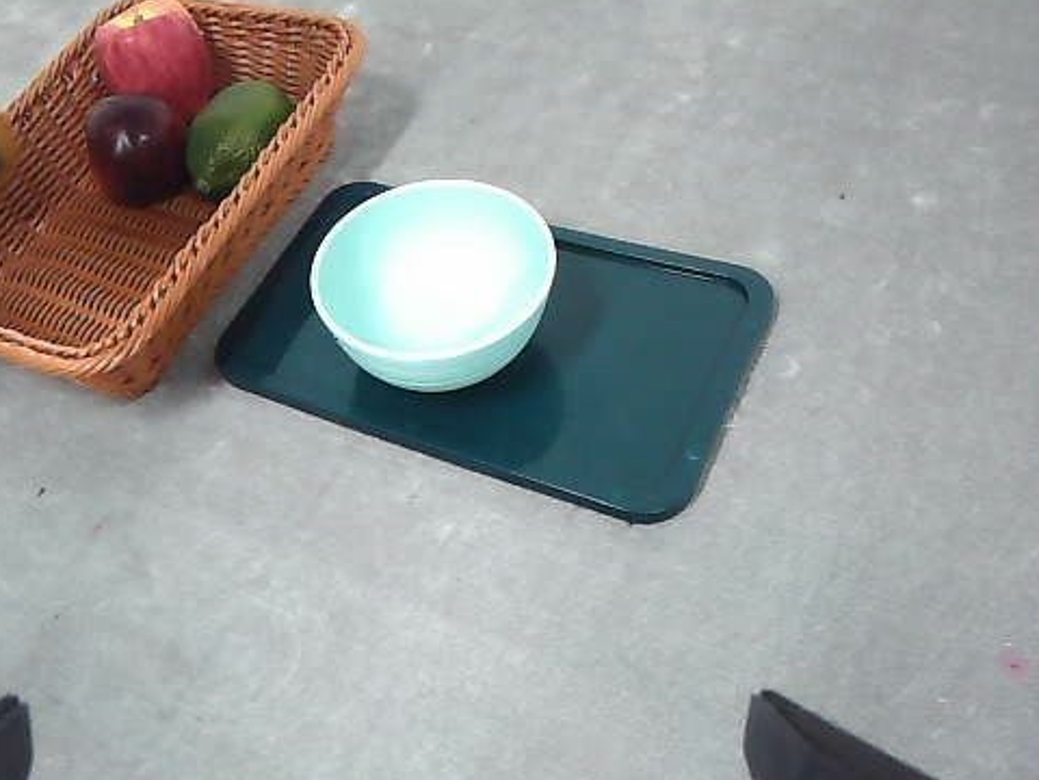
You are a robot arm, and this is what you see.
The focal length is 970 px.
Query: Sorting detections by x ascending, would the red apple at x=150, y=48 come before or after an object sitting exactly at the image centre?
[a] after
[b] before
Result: [b]
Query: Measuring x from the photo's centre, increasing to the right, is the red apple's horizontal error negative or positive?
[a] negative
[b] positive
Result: [a]
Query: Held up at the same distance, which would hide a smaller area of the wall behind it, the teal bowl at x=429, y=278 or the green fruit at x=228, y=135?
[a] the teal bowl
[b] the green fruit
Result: [b]
